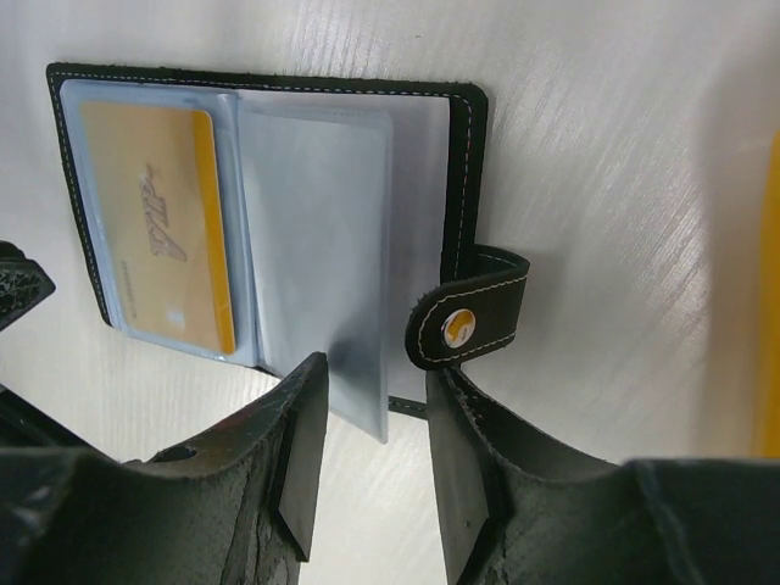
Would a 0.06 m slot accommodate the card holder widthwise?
no

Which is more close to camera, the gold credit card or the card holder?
the card holder

